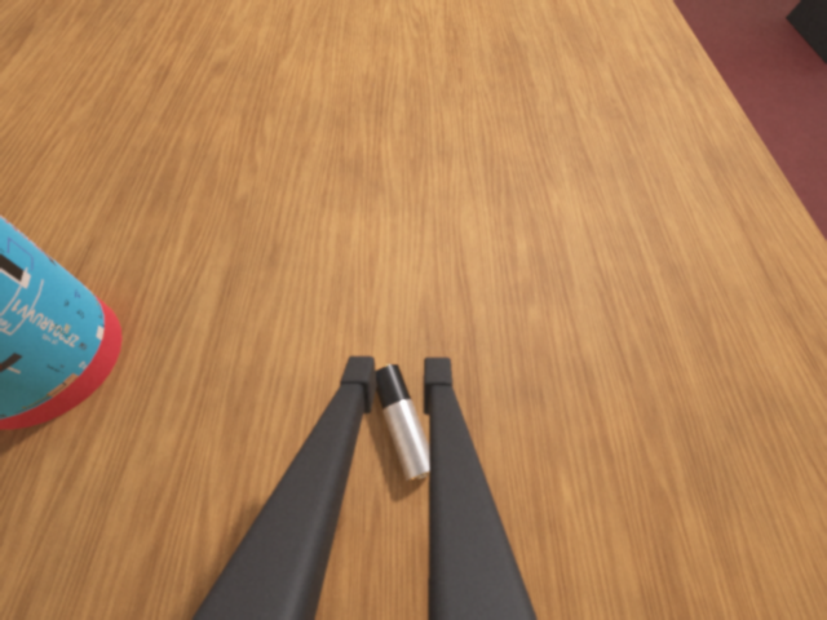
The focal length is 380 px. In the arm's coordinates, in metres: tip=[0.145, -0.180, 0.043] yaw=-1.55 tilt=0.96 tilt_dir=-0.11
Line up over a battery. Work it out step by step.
Battery: at (402, 421)
Spot straight below the gripper: (388, 404)
Error right in the picture: about 0.007 m
Error up in the picture: about -0.007 m
Picture right, in the arm's axes = (cos(yaw), sin(yaw)) = (cos(-1.55), sin(-1.55)) = (0.021, -1.000)
Picture up, in the arm's axes = (-sin(yaw), cos(yaw)) = (1.000, 0.021)
Move = error right * picture right + error up * picture up = 0.007 * (0.021, -1.000) + (-0.007) * (1.000, 0.021) = (-0.007, -0.007) m
New position = tip + move = (0.145, -0.180) + (-0.007, -0.007) = (0.138, -0.187) m
Length of the move = sqrt((-0.007)^2 + (-0.007)^2) = 0.010 m
Lined up before moving (within 0.02 m)? 0.010 < 0.02, so yes
